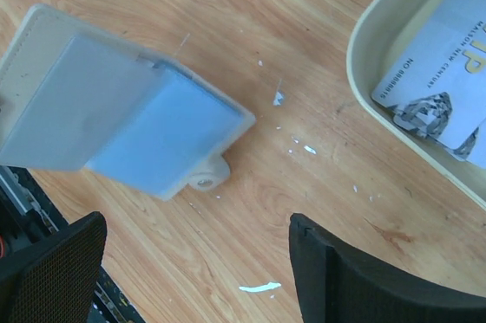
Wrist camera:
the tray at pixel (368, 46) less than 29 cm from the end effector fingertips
yes
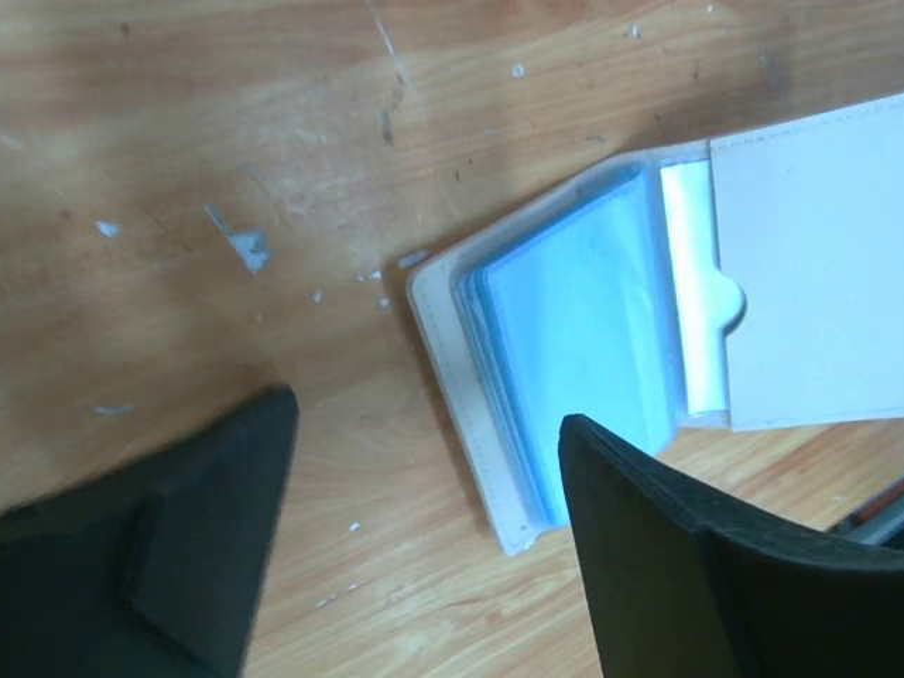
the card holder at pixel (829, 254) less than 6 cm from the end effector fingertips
no
